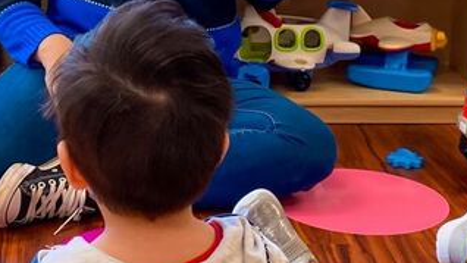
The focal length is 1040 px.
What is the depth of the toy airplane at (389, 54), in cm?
235.9
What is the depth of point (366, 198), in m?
1.809
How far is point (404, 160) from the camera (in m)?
2.033
